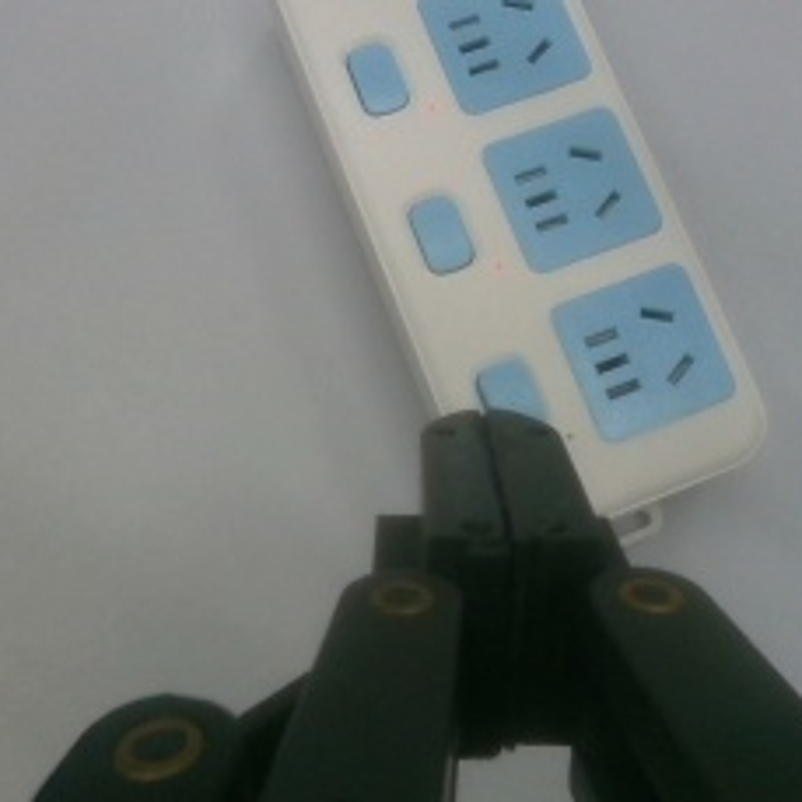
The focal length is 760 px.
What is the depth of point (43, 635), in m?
0.188
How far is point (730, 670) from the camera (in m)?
0.062
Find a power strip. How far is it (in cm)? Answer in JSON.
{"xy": [446, 330], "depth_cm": 17.2}
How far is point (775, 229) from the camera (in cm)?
21.0
